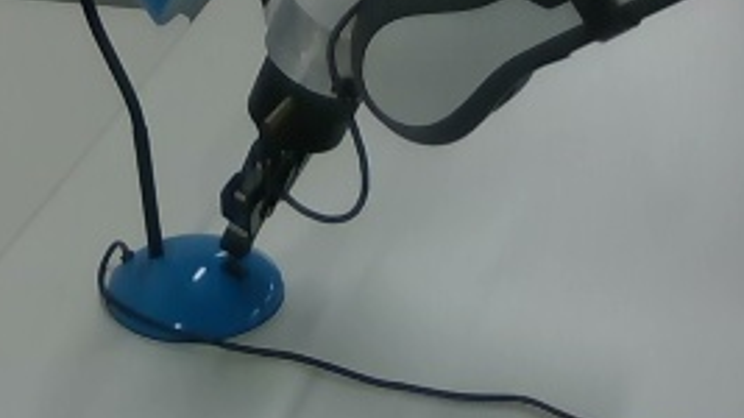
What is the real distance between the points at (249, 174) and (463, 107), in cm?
23.3
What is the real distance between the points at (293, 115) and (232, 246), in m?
0.146
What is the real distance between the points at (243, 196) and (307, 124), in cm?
6.9
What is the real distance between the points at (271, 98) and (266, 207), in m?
0.099
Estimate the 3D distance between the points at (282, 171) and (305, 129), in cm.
5.1
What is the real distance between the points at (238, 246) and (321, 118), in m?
0.147
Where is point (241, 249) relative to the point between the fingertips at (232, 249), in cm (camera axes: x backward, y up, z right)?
1.3, -0.1, 0.6
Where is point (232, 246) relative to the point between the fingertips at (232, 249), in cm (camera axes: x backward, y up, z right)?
1.7, 0.1, -0.1
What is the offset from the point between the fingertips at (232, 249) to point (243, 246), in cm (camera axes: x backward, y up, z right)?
1.5, 0.1, 0.8
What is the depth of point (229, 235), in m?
1.274
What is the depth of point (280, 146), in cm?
118.1
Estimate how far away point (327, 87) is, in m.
1.135
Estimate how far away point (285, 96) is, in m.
1.160
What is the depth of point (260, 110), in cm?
117.8
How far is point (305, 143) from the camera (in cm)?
117.7
